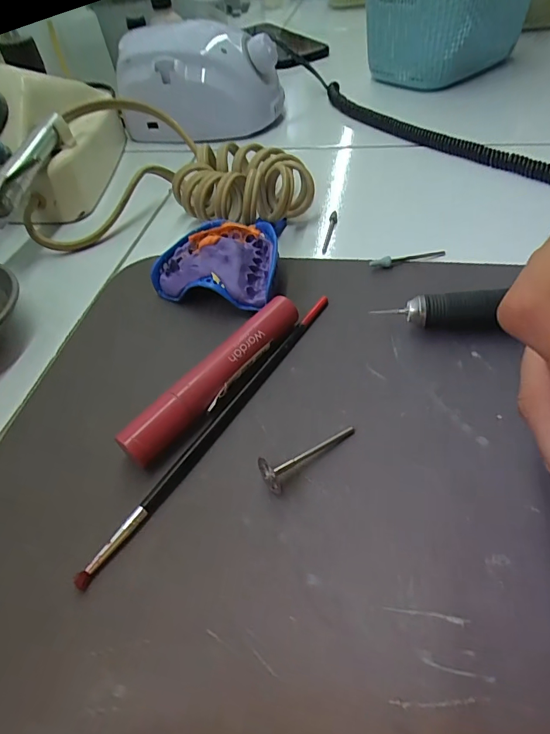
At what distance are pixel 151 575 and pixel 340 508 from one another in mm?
73

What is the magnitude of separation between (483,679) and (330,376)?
12.4 centimetres

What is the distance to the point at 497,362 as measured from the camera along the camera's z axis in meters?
0.202

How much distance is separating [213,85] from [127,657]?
0.416 metres

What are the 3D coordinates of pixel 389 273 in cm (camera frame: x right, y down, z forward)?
(6.7, -5.5, 25.4)

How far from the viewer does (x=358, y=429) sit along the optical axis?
7.33 inches

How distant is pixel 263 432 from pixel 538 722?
0.413 ft

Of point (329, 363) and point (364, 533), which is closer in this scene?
point (364, 533)

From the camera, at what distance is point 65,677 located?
5.46 inches

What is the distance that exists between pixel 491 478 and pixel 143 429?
13.9cm

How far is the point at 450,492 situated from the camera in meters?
0.165

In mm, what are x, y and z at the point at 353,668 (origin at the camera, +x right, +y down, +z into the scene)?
(24, 92, 132)

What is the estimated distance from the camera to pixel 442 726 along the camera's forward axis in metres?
0.121

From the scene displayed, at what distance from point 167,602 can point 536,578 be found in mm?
124

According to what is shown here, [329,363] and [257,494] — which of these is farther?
[329,363]

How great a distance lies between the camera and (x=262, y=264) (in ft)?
0.829

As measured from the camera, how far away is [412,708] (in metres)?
0.124

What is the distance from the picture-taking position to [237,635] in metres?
0.142

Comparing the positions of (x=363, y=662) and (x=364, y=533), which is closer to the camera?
(x=363, y=662)

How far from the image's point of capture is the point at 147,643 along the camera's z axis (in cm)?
14.2

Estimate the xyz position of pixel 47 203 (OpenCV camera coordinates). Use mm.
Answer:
(-168, -120, 320)

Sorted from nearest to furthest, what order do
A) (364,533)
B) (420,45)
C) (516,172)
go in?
1. (364,533)
2. (516,172)
3. (420,45)

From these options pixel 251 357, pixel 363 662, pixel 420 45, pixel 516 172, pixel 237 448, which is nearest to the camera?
pixel 363 662
